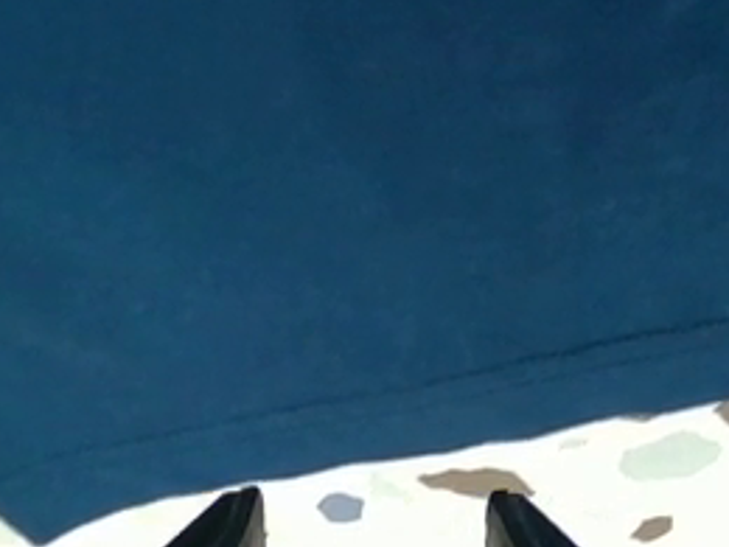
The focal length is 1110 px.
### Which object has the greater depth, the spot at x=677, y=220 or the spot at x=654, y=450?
spot at x=654, y=450

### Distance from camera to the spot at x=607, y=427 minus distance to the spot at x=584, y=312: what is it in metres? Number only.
0.031

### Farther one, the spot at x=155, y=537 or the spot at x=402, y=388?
spot at x=155, y=537

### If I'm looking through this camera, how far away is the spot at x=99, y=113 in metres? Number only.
0.173

